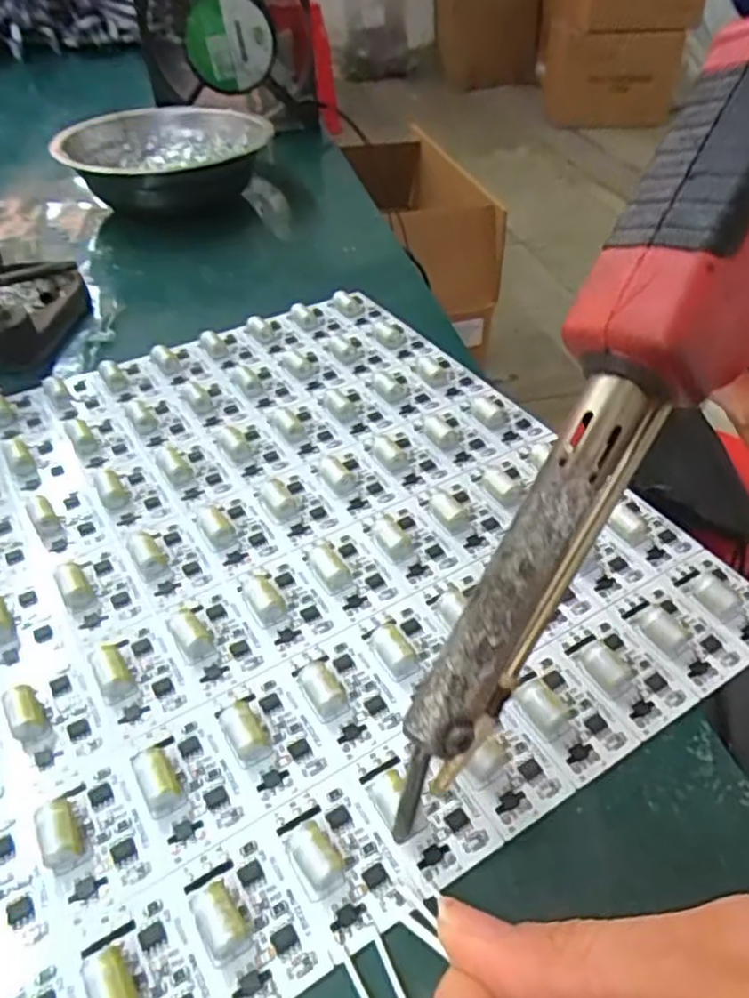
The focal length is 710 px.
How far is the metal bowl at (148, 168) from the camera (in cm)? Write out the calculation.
Edges: (48, 145), (269, 145)
True size ~ 14.6 cm
Size in pixels = 269 - 48 = 221 px
Depth = focal length * true size / size in pixels = 710 * 14.6 / 221 = 46.9 cm
